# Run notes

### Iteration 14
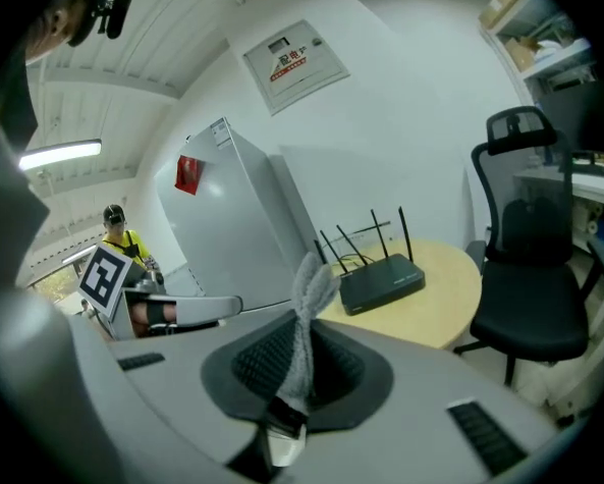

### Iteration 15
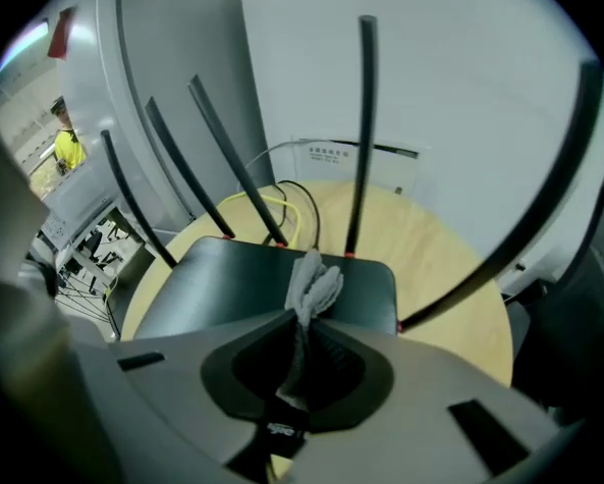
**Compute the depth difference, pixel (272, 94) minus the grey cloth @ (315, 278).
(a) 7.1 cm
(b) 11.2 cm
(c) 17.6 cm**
c

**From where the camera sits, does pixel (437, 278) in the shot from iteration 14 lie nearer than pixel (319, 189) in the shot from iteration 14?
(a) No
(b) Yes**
b

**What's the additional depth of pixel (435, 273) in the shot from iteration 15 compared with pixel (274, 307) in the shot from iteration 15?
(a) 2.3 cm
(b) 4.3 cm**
b

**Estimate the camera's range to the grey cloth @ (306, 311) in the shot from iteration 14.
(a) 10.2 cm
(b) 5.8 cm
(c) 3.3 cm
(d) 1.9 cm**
a

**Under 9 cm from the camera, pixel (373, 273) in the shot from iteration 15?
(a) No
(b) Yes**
a

